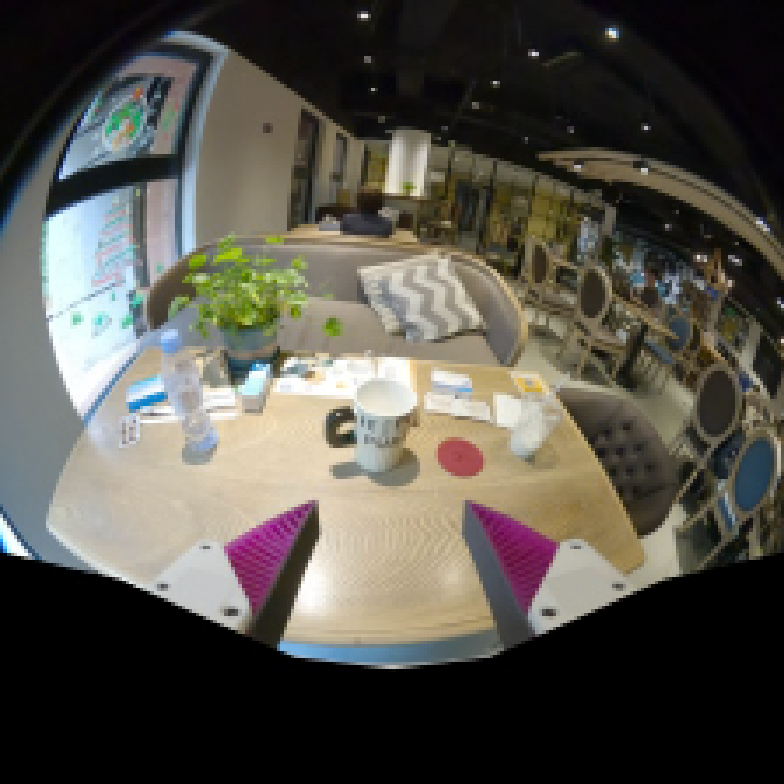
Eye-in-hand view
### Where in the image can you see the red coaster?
x=460, y=456

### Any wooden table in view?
yes

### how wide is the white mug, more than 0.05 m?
yes

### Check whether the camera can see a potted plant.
yes

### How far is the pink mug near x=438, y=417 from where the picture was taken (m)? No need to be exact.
no pink mug in this image

